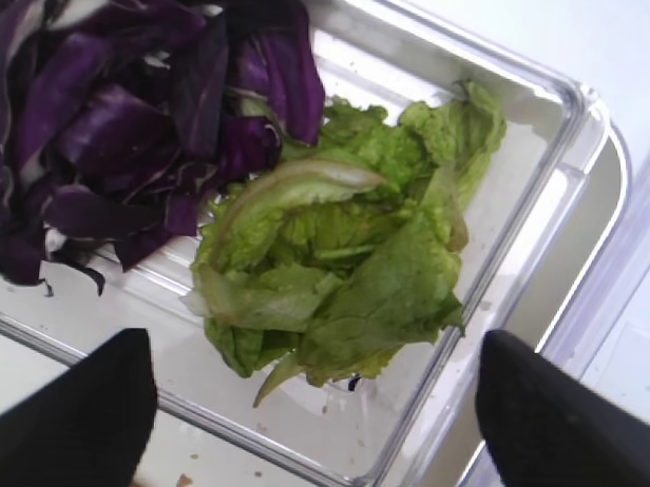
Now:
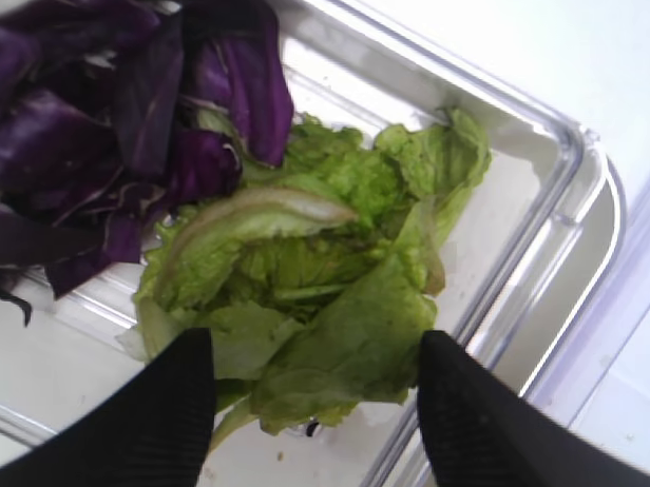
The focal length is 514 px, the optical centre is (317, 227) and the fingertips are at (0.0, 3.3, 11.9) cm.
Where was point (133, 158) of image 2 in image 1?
[189, 140]
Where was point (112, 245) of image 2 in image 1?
[172, 220]
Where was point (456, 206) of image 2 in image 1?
[476, 171]
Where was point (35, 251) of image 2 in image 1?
[108, 226]
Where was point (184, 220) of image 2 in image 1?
[232, 197]
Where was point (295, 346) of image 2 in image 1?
[335, 300]
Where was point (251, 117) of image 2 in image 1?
[288, 102]
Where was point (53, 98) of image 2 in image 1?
[121, 91]
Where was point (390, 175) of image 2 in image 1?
[415, 148]
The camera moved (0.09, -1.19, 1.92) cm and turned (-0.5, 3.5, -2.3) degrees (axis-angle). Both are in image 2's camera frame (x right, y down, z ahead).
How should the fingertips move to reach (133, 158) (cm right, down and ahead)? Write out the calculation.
In image 1: (189, 140)
Lens distortion: small
Corrected for the turn = (189, 140) rotated by (0.5, -3.5, 2.3) degrees = (159, 128)
Parallax in y = 128 - 158 = -30 px
Pixels from centre = 128 - 227 = -99 px
Depth = (focal length * move down - pixels from centre * move ahead) / parallax = (514 * (-1.19) - (-99) * 1.92) / (-30) = (-611.66 - (-190.08)) / (-30) = -421.58 / (-30) = 14.1 cm
Right of the camera = (x - centre x) * depth / focal length = (133 - 317) * 14.1 / 514 = -5.0 cm
Down from the camera = (y - centre y) * depth / focal length = (158 - 227) * 14.1 / 514 = -1.9 cm
From the fingertips = (right, down, depth) - fingertips = (-5.0, -1.9, 14.1) - (0.0, 3.3, 11.9) = (-5.0, -5.2, 2.2) cm
Between the fingers? no
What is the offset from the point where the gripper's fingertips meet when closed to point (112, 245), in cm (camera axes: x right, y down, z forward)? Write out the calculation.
In image 1: (172, 220)
Lens distortion: small
Corrected for the turn = (172, 220) rotated by (0.5, -3.5, 2.3) degrees = (138, 209)
Parallax in y = 209 - 245 = -36 px
Pixels from centre = 209 - 227 = -18 px
Depth = (focal length * move down - pixels from centre * move ahead) / parallax = (514 * (-1.19) - (-18) * 1.92) / (-36) = (-611.66 - (-34.56)) / (-36) = -577.1 / (-36) = 16.0 cm
Right of the camera = (x - centre x) * depth / focal length = (112 - 317) * 16.0 / 514 = -6.4 cm
Down from the camera = (y - centre y) * depth / focal length = (245 - 227) * 16.0 / 514 = 0.6 cm
From the fingertips = (right, down, depth) - fingertips = (-6.4, 0.6, 16.0) - (0.0, 3.3, 11.9) = (-6.4, -2.7, 4.1) cm
Between the fingers? no
